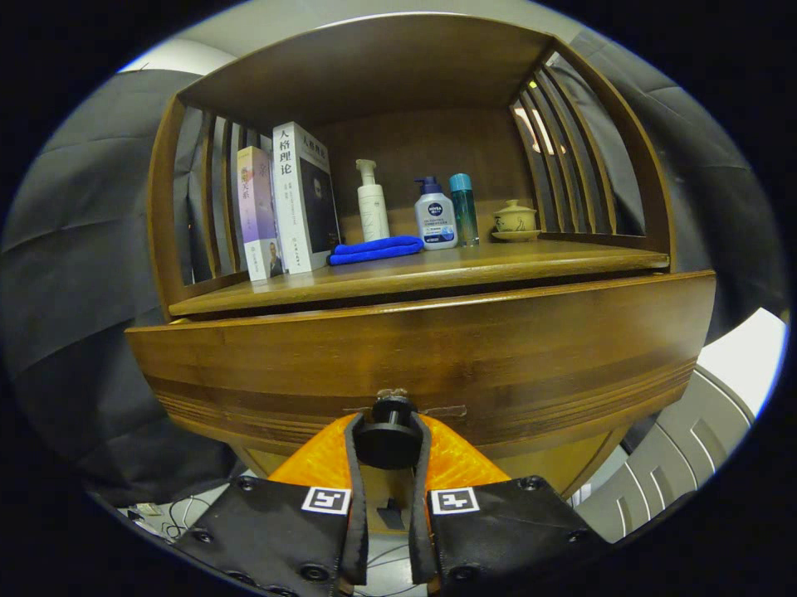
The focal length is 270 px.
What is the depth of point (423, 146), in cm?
44.9
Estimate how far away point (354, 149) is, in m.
0.463
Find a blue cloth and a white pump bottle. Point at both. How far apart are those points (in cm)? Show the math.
Blue cloth: at (399, 245), depth: about 36.6 cm
White pump bottle: at (370, 191), depth: about 38.9 cm
Gap in the image plane: about 11.9 cm
Depth gap = 38.9 - 36.6 = 2.3 cm
Total distance = sqrt(gap in the image plane^2 + depth gap^2) = sqrt(11.9^2 + 2.3^2) = 12.1 cm
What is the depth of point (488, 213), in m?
0.473
